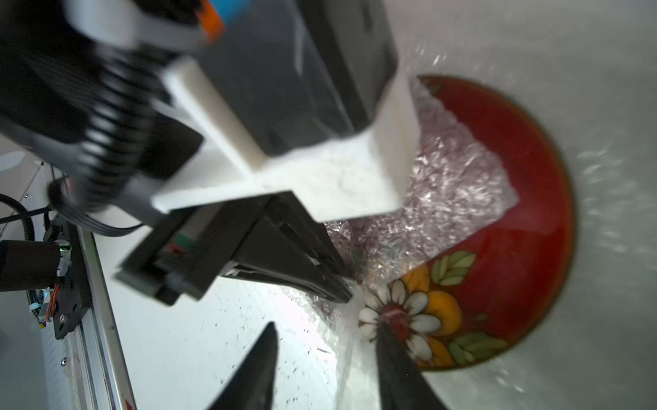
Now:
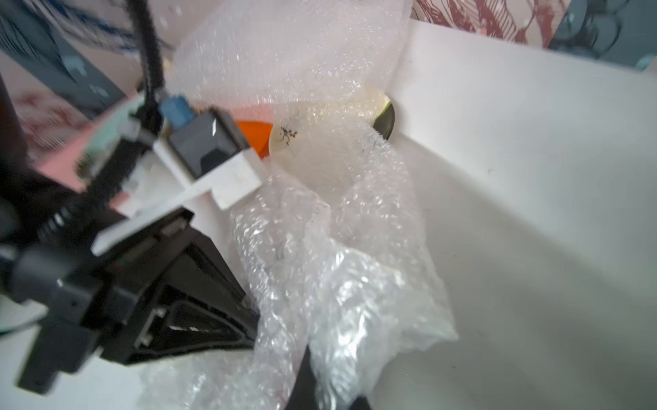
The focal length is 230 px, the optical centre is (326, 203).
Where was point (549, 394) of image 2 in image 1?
out of view
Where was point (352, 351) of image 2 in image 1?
moved
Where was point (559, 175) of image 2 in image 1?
out of view
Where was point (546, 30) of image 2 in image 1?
out of view
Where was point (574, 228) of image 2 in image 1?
out of view
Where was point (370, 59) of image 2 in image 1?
out of view
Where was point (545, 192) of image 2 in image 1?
out of view
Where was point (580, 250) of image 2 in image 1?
out of view
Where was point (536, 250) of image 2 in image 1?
out of view
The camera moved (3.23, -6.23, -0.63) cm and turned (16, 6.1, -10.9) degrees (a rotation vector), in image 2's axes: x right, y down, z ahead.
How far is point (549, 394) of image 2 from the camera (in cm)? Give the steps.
Same point in image 1: out of view, so can't triangulate
Depth ≈ 13.5 cm
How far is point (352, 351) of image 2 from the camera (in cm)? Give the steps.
Same point in image 1: it moved, so can't triangulate
Depth ≈ 7.9 cm
